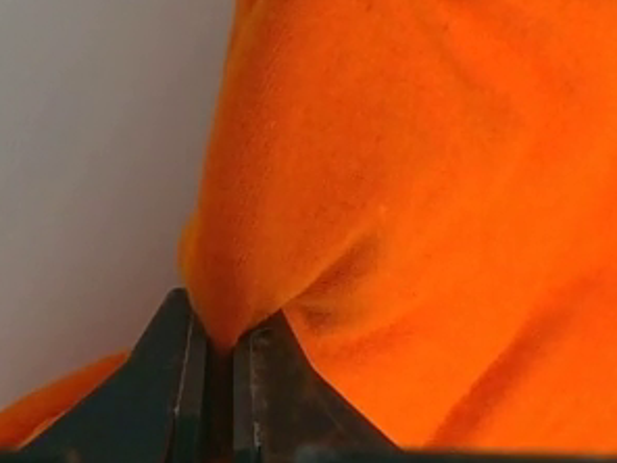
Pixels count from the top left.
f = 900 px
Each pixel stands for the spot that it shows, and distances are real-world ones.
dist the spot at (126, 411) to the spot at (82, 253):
4 inches
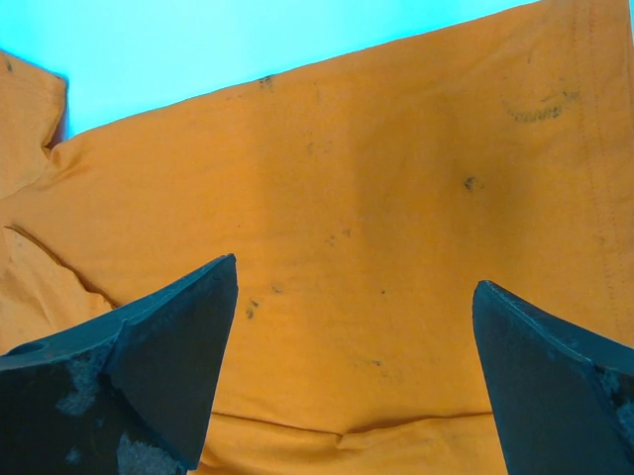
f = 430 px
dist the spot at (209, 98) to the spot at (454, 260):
7 inches
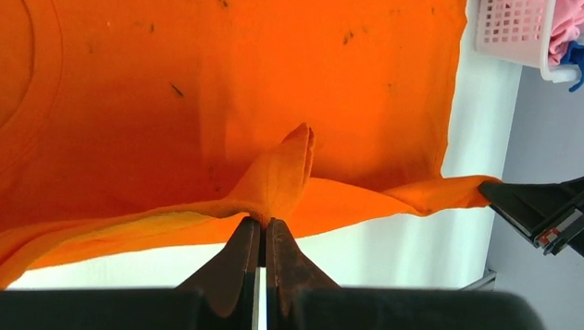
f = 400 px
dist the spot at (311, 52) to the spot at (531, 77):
22 inches
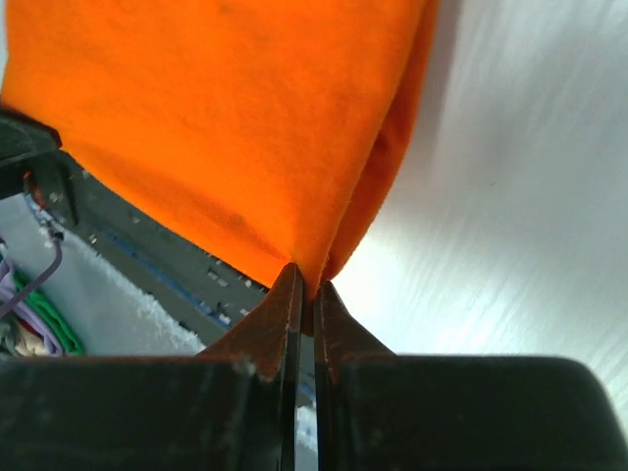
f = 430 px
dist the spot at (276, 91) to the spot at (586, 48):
4 inches
